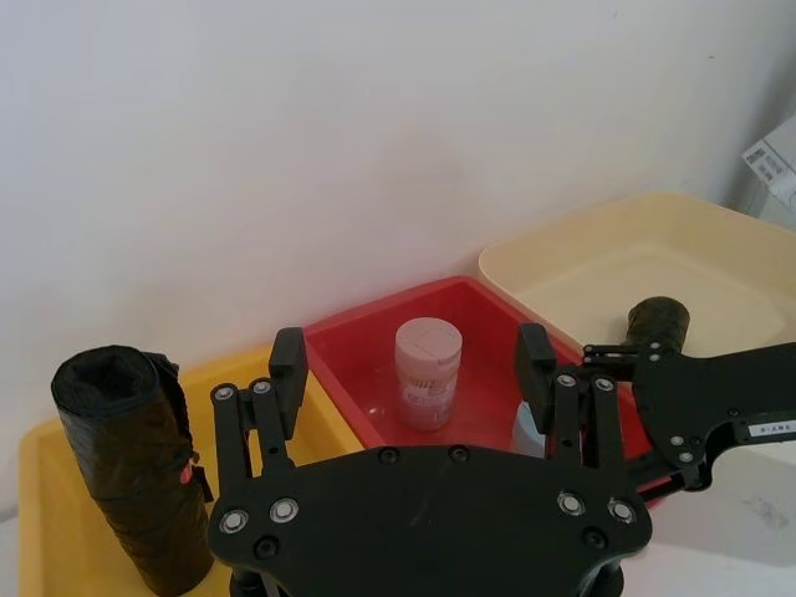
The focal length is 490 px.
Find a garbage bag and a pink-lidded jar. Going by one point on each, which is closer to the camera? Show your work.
Garbage bag: pixel (120, 398), depth ≈ 20.8 cm
Pink-lidded jar: pixel (427, 341), depth ≈ 36.2 cm
Compare the depths: 20.8 < 36.2
Closer to the camera: garbage bag
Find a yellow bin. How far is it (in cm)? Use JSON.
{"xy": [70, 552], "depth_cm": 27.4}
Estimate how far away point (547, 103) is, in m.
0.46
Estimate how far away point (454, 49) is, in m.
0.37
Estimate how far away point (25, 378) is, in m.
0.29
